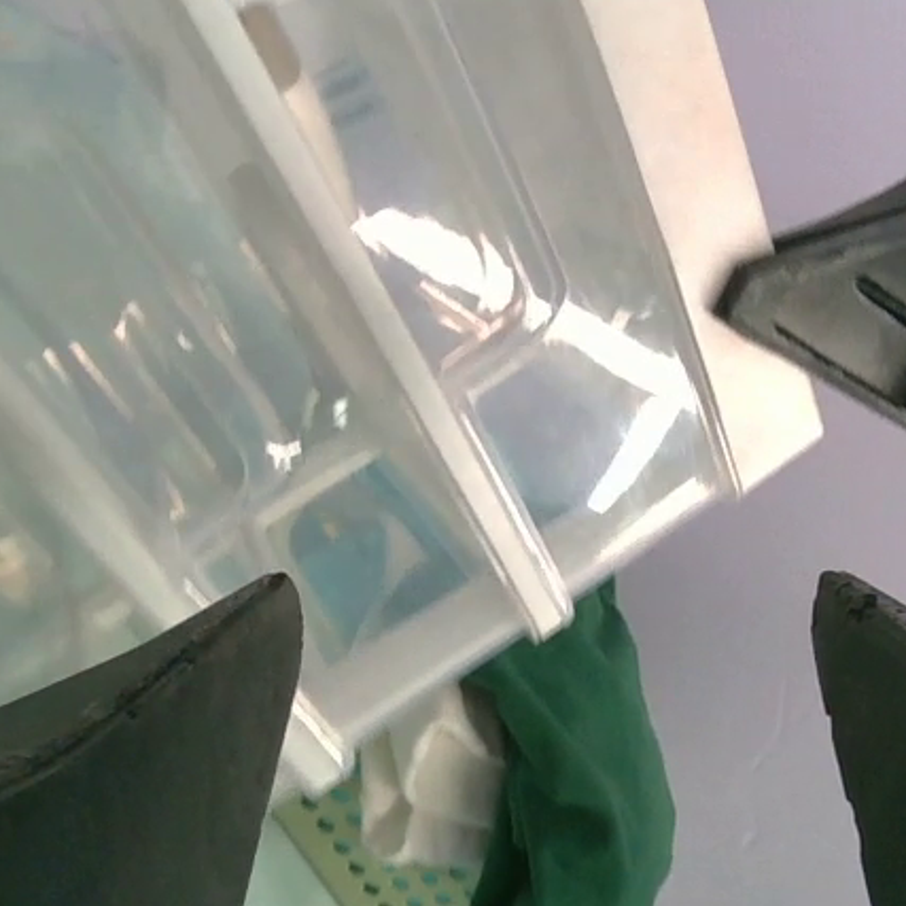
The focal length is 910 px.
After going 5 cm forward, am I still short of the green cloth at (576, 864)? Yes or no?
No

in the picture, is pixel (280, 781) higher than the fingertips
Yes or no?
No

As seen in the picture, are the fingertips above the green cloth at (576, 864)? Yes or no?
Yes

